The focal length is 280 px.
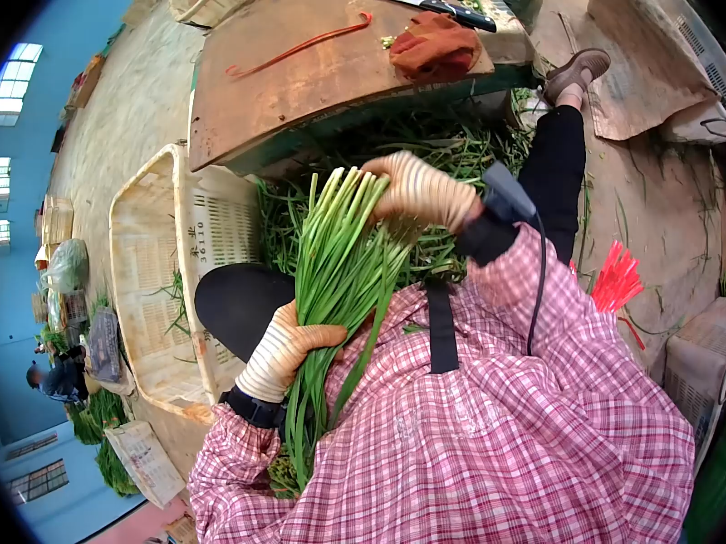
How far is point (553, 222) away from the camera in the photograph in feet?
1.372

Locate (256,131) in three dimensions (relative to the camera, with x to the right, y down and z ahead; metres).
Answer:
(-0.166, -0.216, 0.368)

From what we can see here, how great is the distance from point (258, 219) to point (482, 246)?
671 millimetres

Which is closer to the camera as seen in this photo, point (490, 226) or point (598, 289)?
point (490, 226)

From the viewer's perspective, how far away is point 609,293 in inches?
19.70

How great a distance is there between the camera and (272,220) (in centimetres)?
71.9

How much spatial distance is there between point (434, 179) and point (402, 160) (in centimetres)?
4.6

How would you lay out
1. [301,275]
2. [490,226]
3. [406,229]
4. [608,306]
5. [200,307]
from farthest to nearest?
[608,306], [200,307], [406,229], [301,275], [490,226]

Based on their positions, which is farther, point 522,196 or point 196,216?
point 196,216

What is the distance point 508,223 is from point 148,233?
1.057 metres

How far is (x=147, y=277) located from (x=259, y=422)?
0.811m

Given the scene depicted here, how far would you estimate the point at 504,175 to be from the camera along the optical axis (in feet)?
0.811

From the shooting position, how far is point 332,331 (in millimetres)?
318

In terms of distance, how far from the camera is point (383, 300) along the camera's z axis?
0.339m

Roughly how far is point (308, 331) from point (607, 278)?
0.702 metres

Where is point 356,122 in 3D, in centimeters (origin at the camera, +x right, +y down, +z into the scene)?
(-1.6, -29.9, 50.1)

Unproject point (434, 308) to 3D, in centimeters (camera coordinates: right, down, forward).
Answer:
(9.9, 5.0, 37.5)

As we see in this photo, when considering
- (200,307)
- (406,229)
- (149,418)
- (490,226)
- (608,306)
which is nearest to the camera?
(490,226)

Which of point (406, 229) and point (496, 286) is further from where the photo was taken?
point (406, 229)

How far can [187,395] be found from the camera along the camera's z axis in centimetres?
63.1

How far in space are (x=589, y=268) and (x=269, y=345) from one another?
0.755 meters

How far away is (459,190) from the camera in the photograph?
10.69 inches

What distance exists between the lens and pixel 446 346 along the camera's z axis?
12.21 inches
